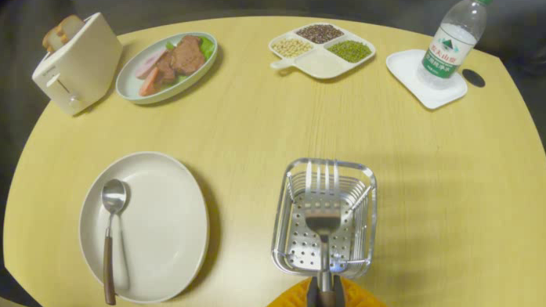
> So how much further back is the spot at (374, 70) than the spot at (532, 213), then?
178 mm
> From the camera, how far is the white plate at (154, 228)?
296 mm
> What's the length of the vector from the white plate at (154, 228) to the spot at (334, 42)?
465 mm
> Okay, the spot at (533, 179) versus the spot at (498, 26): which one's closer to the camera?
the spot at (533, 179)
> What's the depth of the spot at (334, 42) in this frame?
446 mm
